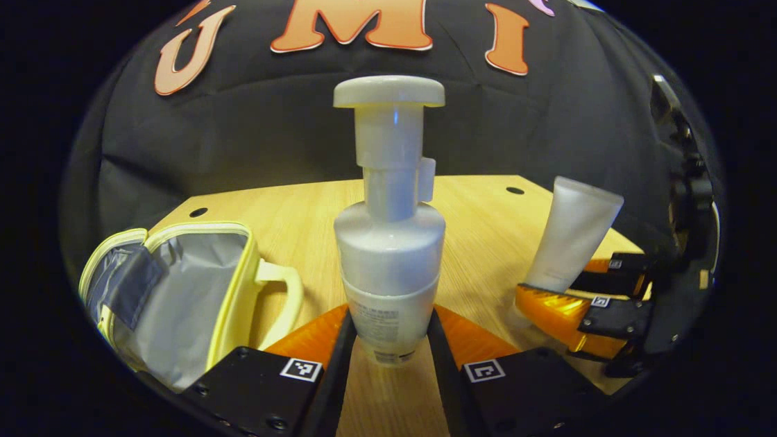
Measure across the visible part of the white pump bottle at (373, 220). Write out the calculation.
Physical size ≈ 4.6 cm
Opposite edges: (335, 220), (444, 220)
Size in pixels = 444 - 335 = 109 px
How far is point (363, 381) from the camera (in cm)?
15.0
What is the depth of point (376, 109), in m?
0.068
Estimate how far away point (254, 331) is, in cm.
17.9
